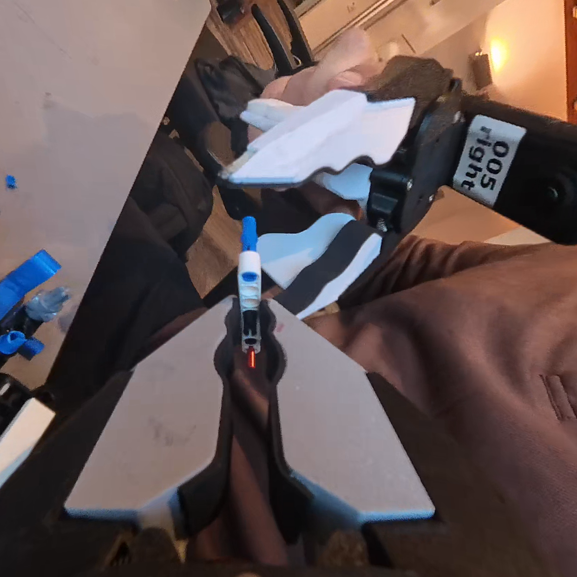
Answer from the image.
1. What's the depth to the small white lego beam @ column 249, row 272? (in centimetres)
12.2 centimetres.
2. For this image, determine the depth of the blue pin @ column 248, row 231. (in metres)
0.129 metres.
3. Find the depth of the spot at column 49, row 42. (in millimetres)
207 millimetres.
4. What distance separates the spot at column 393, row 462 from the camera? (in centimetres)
7.1 centimetres.
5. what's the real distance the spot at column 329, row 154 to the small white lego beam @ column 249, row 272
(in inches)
2.2 inches.
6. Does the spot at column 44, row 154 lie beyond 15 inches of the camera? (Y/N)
N.
